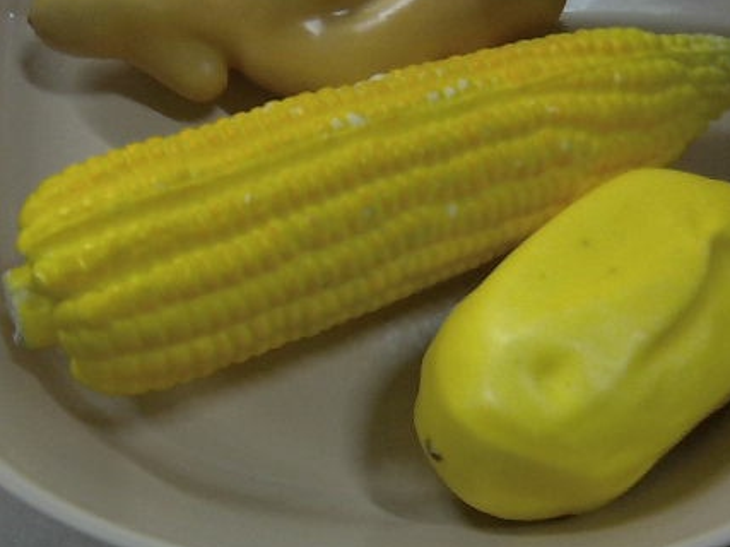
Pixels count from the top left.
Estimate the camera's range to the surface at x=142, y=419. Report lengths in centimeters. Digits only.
19.0

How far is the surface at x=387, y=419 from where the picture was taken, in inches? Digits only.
7.8

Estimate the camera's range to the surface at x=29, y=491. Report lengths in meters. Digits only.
0.148

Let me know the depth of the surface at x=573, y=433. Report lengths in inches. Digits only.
5.9

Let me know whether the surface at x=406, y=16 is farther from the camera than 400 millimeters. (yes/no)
no

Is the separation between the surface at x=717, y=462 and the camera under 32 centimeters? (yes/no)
yes

